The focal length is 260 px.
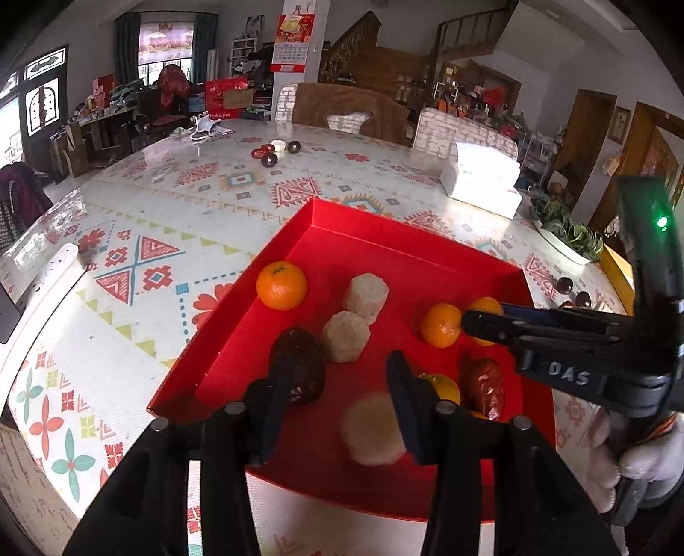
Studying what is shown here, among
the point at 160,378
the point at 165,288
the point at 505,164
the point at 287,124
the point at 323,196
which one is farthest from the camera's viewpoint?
the point at 287,124

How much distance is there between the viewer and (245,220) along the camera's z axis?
27.5cm

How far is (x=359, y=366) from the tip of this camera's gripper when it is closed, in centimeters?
4.6

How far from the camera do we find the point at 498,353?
193 mm

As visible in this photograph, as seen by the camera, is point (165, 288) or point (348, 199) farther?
point (348, 199)

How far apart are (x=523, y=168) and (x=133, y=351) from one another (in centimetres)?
434.8

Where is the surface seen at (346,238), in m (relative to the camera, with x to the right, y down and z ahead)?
(0.006, -0.052, 0.268)

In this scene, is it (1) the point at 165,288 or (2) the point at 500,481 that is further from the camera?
(1) the point at 165,288

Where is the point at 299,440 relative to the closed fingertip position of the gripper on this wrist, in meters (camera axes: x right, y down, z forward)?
(-0.024, 0.051, 0.000)

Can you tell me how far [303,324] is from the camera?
18.8cm

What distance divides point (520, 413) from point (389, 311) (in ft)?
0.460

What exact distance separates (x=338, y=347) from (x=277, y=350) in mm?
38

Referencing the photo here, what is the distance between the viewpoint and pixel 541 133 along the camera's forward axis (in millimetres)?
2554

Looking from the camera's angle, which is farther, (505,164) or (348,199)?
(505,164)

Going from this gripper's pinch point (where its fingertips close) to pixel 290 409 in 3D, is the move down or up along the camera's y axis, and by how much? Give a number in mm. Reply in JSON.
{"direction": "down", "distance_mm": 38}

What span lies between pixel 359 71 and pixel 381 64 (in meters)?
0.363

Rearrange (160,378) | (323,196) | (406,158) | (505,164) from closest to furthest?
(160,378), (323,196), (505,164), (406,158)

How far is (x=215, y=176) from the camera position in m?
0.350

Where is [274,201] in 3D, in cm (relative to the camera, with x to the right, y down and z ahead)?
(-8.3, -10.9, 31.1)

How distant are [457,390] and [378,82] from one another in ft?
13.252

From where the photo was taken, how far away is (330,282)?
221mm

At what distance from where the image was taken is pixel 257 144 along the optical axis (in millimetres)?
479

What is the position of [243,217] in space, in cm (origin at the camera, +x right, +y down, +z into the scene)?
(-11.1, -8.1, 27.8)

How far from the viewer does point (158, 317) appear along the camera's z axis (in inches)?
6.75

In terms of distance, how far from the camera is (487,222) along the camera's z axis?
37.4 centimetres

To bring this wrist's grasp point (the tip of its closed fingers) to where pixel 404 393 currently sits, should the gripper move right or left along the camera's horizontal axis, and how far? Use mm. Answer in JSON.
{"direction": "right", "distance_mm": 22}

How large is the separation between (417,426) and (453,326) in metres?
0.116
